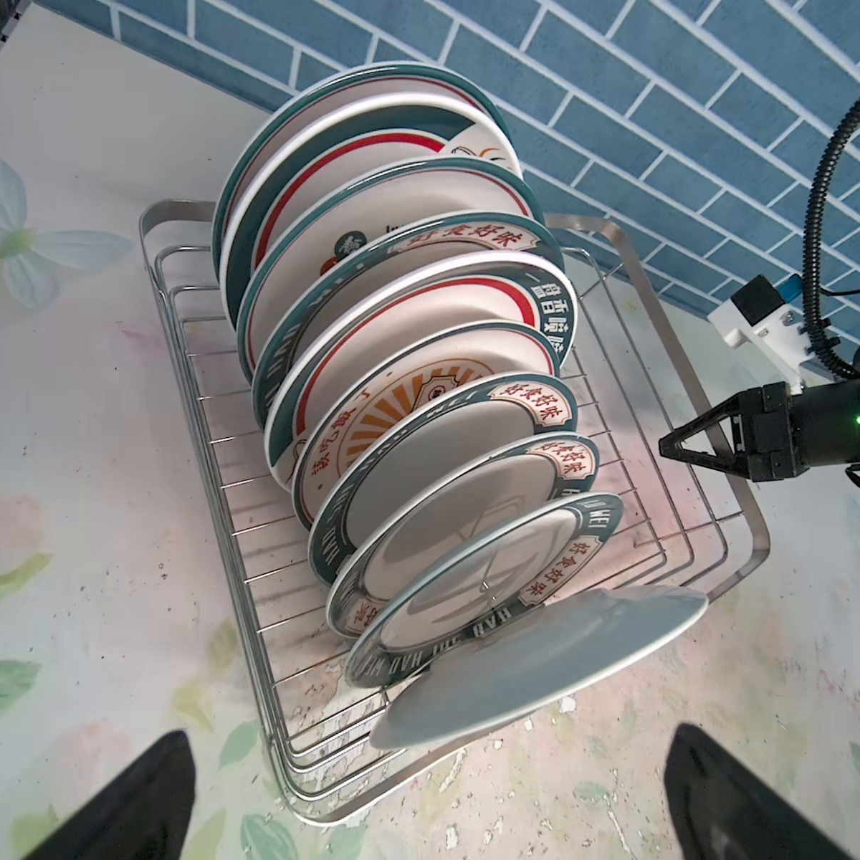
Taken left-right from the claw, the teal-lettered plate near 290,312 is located 6.2 centimeters to the left.
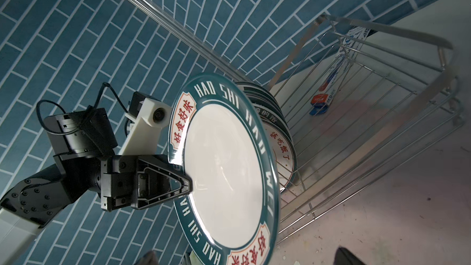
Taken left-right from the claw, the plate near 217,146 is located 2.2 centimeters to the left.
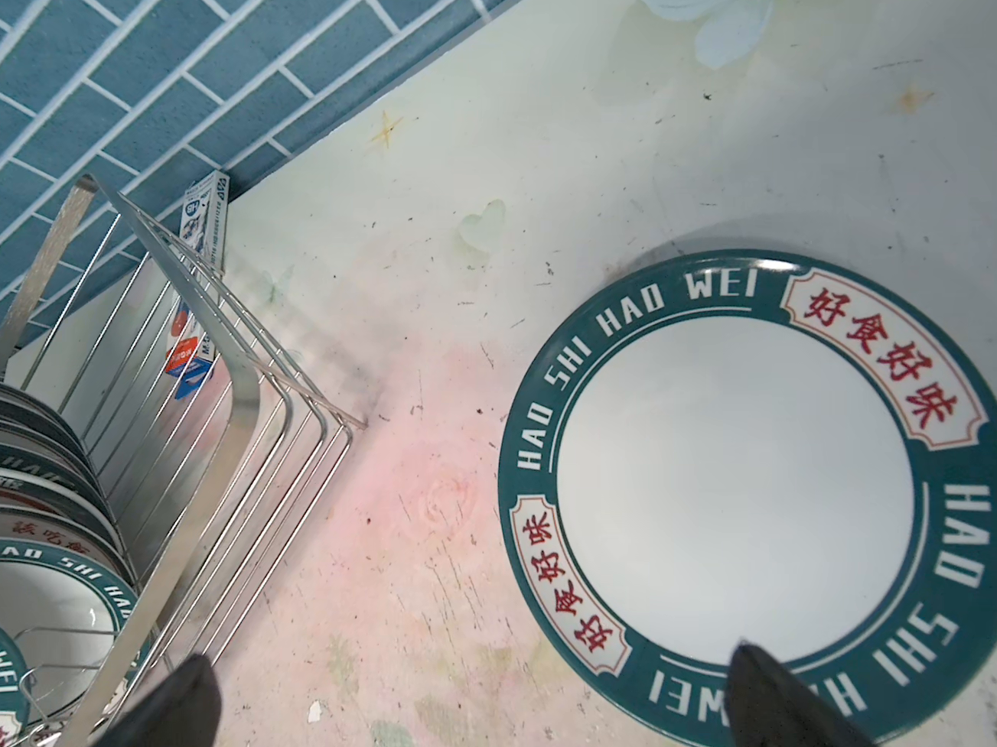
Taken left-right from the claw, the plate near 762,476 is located 12.6 centimeters to the right.
